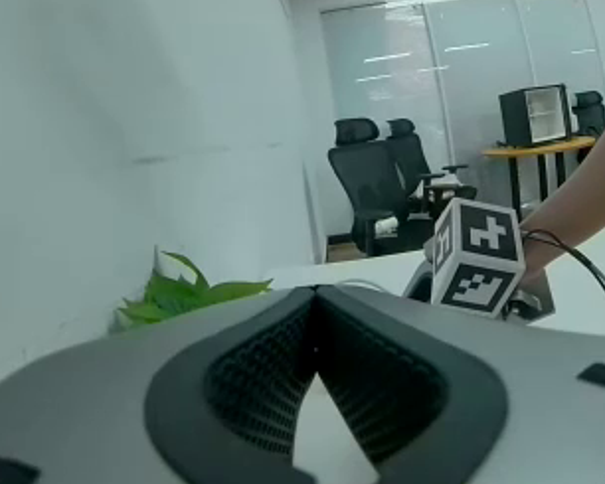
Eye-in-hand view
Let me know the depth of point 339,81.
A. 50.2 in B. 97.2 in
B. 97.2 in
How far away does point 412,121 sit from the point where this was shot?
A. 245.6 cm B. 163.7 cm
A. 245.6 cm
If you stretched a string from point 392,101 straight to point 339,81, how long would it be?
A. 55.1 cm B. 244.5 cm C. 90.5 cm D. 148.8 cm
A. 55.1 cm
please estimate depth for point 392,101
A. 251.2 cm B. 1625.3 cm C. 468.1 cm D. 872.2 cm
A. 251.2 cm
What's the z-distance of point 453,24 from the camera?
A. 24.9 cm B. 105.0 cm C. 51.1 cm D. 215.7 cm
D. 215.7 cm
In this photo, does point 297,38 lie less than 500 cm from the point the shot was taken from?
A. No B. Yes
B. Yes
